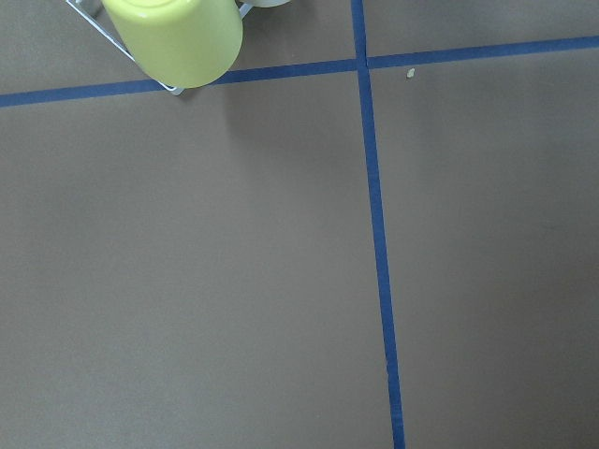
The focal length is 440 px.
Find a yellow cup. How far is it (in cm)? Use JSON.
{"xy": [183, 42], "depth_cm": 22.9}
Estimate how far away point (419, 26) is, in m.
0.363
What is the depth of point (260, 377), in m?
0.373
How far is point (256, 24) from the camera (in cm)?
36.1
